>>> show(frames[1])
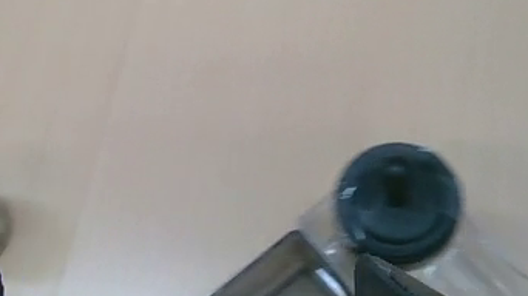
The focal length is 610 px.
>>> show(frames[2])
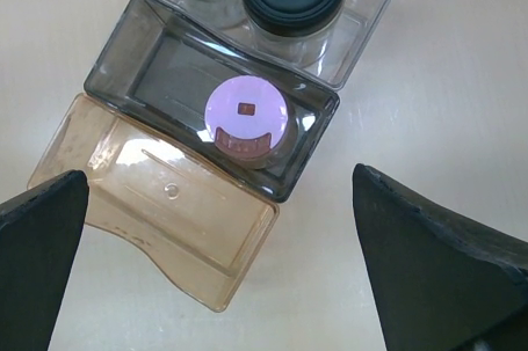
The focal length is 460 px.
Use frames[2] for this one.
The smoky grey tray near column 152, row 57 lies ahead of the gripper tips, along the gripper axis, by 20 cm.
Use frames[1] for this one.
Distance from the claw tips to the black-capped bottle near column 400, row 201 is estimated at 18 cm.
